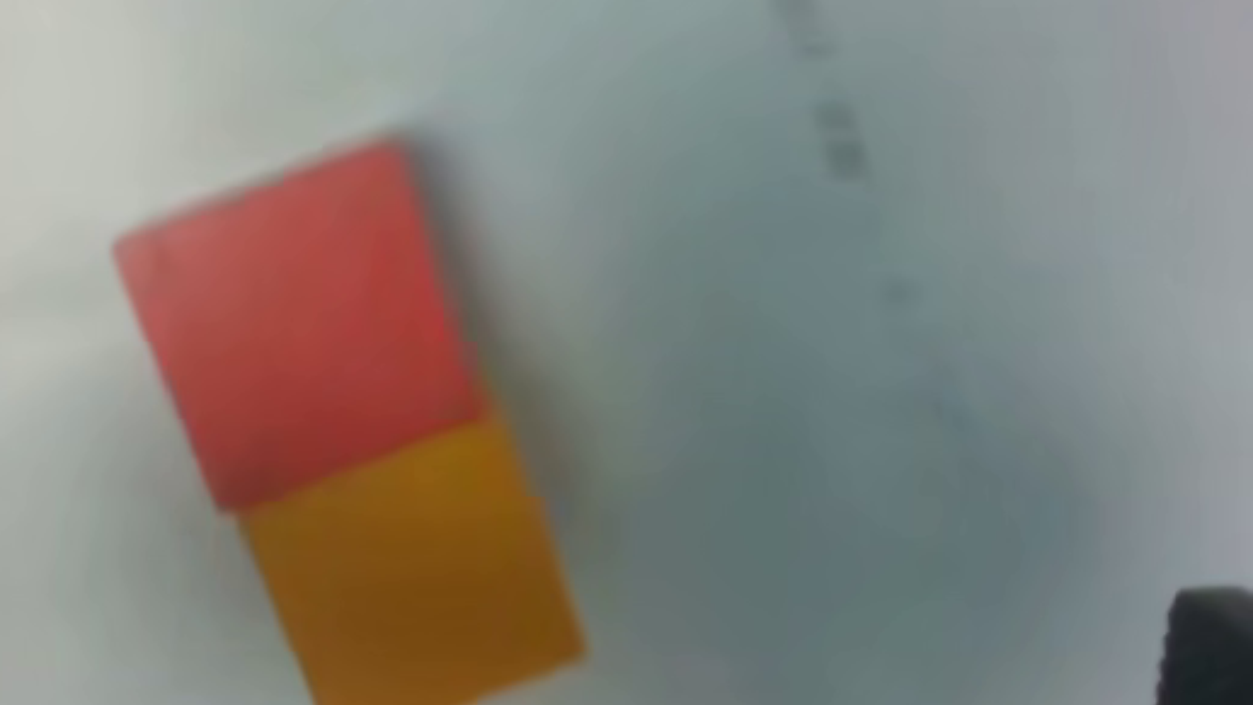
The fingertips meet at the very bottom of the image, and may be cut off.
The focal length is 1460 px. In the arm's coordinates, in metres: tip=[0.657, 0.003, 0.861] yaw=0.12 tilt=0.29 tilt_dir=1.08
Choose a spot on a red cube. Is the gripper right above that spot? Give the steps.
Red cube: pixel (306, 316)
Spot straight below the gripper: (406, 448)
Gap right in the image ≈ -0.013 m
Gap up in the image ≈ 0.019 m
Image right, in the arm's axes = (cos(yaw), sin(yaw)) = (cos(0.12), sin(0.12)) = (0.993, 0.120)
Image up, in the arm's axes = (-sin(yaw), cos(yaw)) = (-0.120, 0.993)
Move = gap right × image right + gap up × image up = -0.013 × (0.993, 0.120) + 0.019 × (-0.120, 0.993) = (-0.015, 0.017) m
Goal = tip + move = (0.657, 0.003) + (-0.015, 0.017) = (0.642, 0.020) m
Length of the move = √((-0.015)² + 0.017²) = 0.023 m
Lined up (within 0.02 m)? 0.023 ≥ 0.02, so no
